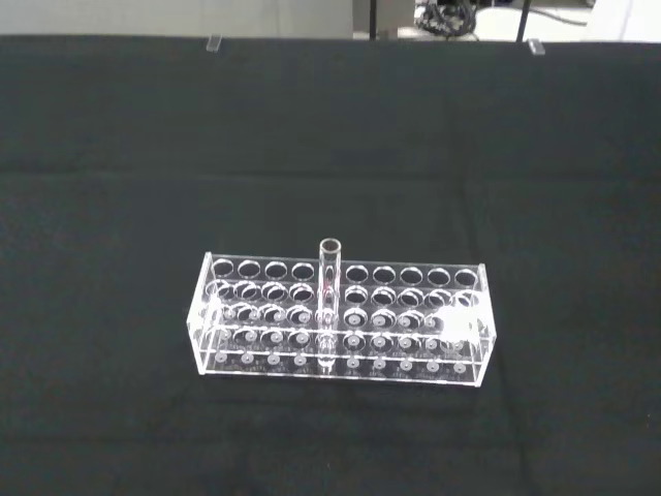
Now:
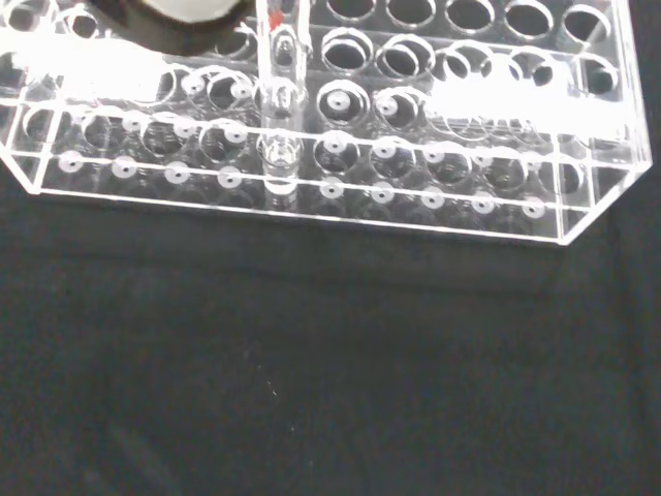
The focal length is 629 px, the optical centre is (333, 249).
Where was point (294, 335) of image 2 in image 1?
[337, 438]
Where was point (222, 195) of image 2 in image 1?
[297, 370]
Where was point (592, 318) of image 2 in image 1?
[496, 424]
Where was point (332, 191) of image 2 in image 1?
[353, 364]
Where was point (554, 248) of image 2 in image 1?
[473, 389]
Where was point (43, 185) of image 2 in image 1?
[207, 368]
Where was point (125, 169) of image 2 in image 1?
[247, 359]
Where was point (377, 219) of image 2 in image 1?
[378, 377]
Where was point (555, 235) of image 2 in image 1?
[472, 381]
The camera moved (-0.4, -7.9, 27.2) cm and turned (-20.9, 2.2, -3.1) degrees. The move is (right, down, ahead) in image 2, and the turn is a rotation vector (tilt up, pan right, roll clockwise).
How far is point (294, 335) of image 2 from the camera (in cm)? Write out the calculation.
Same point in image 1: (337, 438)
Lens distortion: small
Without the rotation = (337, 438) rotated by (20.9, -2.2, 3.1) degrees = (309, 202)
Shift in y = 202 − 335 = -133 px
Pixels from centre = 202 − 249 = -47 px
Depth = (focal length × move down − pixels from centre × move ahead) / shift = (629 × (-7.9) − (-47) × 27.2) / (-133) = (-4969.1 − (-1278.4)) / (-133) = -3690.7 / (-133) = 27.7 cm
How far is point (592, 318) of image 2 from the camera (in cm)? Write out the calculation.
Same point in image 1: (496, 424)
Lens distortion: small
Without the rotation = (496, 424) rotated by (20.9, -2.2, 3.1) degrees = (462, 197)
Shift in x = 462 − 592 = -130 px
Pixels from centre = 462 − 333 = 129 px
Depth = (focal length × move right − pixels from centre × move ahead) / shift = (629 × (-0.4) − 129 × 27.2) / (-130) = (-251.6 − 3508.8) / (-130) = -3760.4 / (-130) = 28.9 cm
